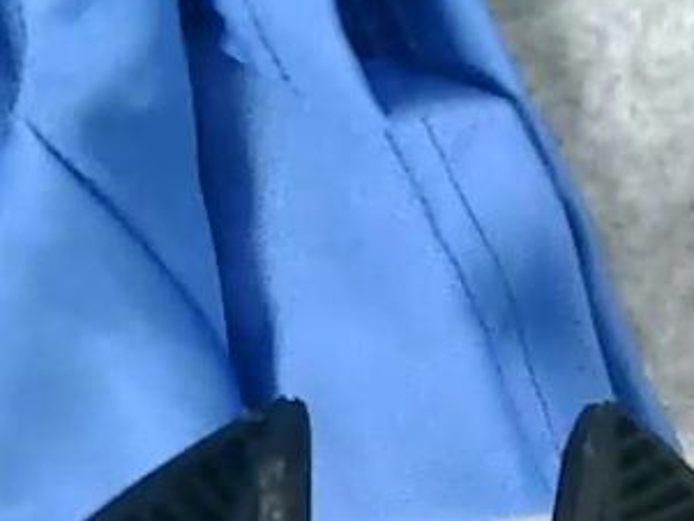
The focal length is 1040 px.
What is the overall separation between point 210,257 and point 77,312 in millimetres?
19

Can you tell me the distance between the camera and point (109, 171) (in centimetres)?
12.5

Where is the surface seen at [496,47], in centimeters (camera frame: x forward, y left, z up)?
(12.3, -1.8, 2.5)

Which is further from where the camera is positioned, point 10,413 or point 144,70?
point 10,413

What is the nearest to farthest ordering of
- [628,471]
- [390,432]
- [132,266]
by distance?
[628,471] → [132,266] → [390,432]

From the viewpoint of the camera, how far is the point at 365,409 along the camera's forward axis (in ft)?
0.523

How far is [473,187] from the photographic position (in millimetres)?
133

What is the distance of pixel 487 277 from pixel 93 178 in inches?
2.09

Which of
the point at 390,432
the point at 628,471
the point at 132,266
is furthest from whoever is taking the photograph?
the point at 390,432

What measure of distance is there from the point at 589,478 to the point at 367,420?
0.052 meters

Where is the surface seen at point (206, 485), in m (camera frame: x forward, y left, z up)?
(0.113, 0.015, -0.024)

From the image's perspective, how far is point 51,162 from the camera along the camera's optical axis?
12.5 cm

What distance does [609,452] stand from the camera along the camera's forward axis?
0.115 meters

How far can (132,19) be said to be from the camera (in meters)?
0.117

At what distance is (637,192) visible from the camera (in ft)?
0.441

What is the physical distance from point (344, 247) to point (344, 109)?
23mm

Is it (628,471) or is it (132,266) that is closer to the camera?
(628,471)

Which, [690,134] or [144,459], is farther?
[144,459]

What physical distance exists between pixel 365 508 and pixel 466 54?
0.080 metres

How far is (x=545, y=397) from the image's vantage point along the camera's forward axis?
15.0cm

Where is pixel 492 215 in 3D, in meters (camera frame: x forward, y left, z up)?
(0.135, -0.019, 0.006)

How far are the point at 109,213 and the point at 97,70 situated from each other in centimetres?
1.8

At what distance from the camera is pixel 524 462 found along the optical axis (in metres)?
0.156
